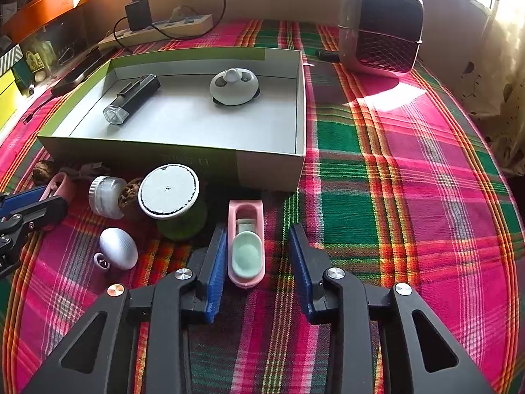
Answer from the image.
Need the farther of the power strip and the white jar from the camera.

The power strip

Hey, how wide's the white round gadget? No need to be exact.

2 inches

If you measured from the camera, would the green-sided open box or the white round gadget be closer?

The green-sided open box

Tell me the distance from the camera to the heater. No need to be exact.

8 inches

I'm wondering how far the white cap seen at (x=173, y=203) is from the white round gadget seen at (x=234, y=86). No need to be exact.

5 inches

Please compute the straight-line distance between the black flashlight seen at (x=132, y=99) and the green-sided open box seen at (x=169, y=151). No need to be exact.

4 inches

